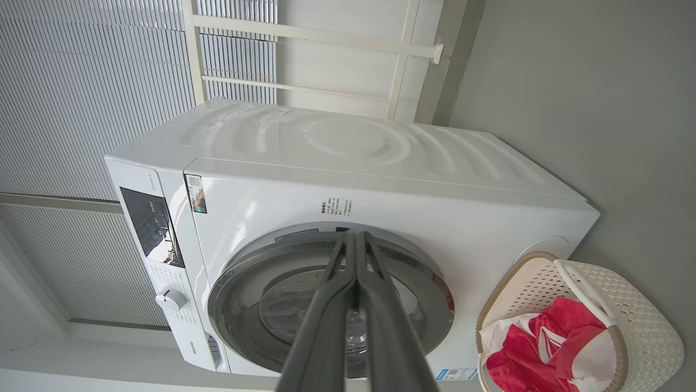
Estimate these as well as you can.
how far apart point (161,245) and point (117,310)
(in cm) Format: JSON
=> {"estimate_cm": 283.1}
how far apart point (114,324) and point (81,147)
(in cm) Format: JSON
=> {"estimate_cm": 194.1}
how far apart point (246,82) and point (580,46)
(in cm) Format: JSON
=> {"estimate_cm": 126.0}
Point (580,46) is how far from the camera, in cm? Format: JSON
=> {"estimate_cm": 52.9}
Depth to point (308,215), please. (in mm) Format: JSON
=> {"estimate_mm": 442}
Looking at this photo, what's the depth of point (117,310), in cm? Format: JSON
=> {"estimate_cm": 247.5}
